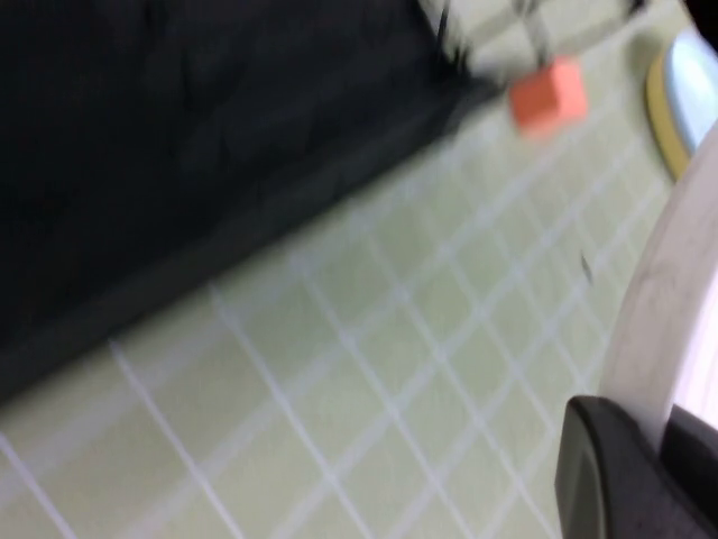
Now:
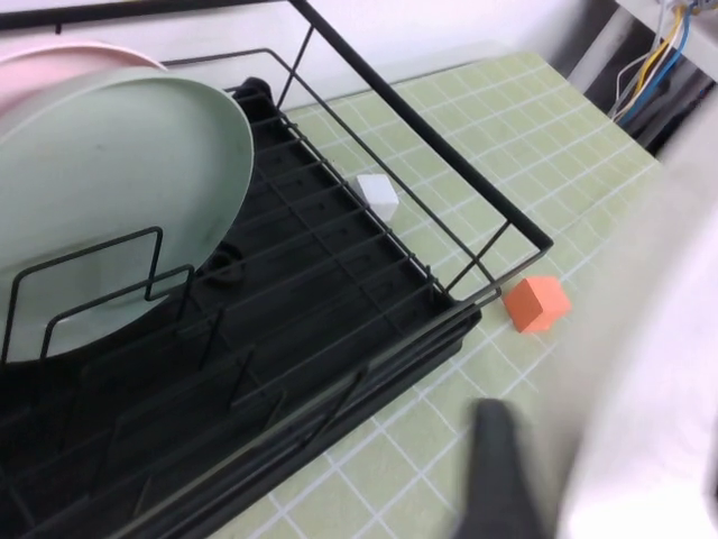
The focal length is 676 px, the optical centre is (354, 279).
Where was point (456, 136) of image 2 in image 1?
out of view
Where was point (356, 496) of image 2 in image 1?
[317, 302]
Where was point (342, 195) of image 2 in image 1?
out of view
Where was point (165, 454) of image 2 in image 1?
[55, 198]
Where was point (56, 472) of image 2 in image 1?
out of view
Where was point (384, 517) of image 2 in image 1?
[348, 332]
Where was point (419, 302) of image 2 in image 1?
[417, 64]
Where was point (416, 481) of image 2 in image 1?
[388, 293]
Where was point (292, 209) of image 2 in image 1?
out of view
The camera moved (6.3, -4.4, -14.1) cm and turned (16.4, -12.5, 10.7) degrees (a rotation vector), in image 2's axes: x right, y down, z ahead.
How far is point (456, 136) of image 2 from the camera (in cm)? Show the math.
Same point in image 1: out of view, so can't triangulate
Depth ≈ 79.5 cm
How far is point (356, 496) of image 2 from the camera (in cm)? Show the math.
Same point in image 1: (317, 302)
Lens distortion: small
With the camera's turn undone = (317, 302) rotated by (-16.4, 12.5, -10.7) degrees = (492, 497)
Parallax in x = 492 − 356 = 136 px
Pixels from centre = 492 − 354 = 138 px
Depth = (focal length × move right − pixels from centre × move ahead) / parallax = (676 × 6.3 − 138 × (-14.1)) / 136 = (4258.8 − (-1945.8)) / 136 = 6204.6 / 136 = 45.6 cm
